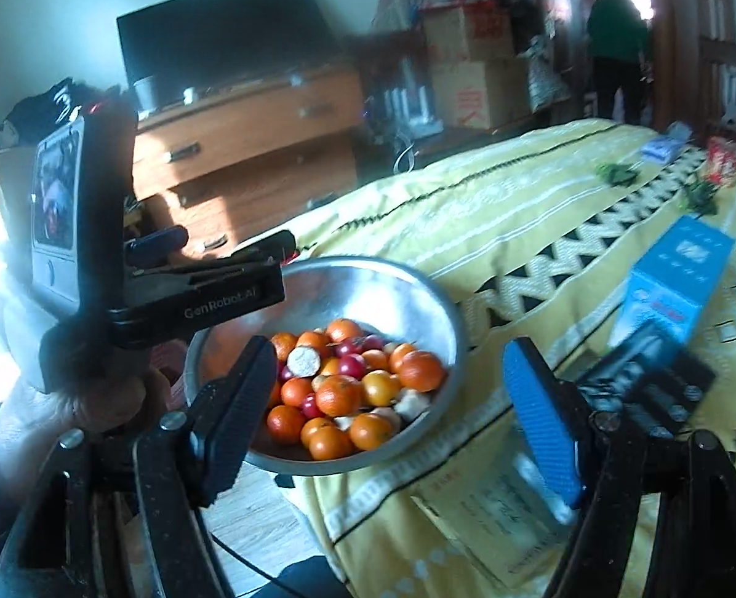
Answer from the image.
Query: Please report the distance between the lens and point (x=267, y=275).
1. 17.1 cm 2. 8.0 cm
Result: 1. 17.1 cm
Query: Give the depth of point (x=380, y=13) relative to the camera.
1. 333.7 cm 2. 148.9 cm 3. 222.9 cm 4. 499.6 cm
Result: 2. 148.9 cm
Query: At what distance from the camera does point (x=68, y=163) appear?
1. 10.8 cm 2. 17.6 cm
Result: 1. 10.8 cm
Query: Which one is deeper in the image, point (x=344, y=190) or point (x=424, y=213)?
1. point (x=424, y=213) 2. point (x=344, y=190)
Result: 2. point (x=344, y=190)
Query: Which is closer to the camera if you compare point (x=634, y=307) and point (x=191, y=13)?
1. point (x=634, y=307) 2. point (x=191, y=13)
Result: 1. point (x=634, y=307)
